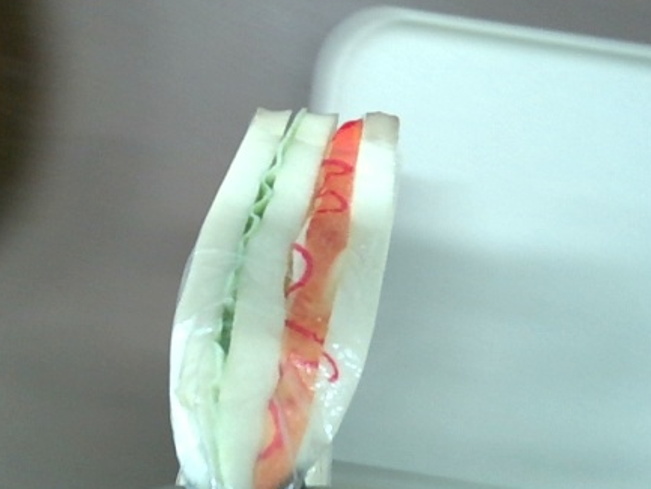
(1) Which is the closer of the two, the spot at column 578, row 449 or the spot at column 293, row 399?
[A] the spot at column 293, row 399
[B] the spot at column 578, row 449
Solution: A
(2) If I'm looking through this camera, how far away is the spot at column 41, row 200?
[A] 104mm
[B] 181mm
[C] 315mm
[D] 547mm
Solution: C
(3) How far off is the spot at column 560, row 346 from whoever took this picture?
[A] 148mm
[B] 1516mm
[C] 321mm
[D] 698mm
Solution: C
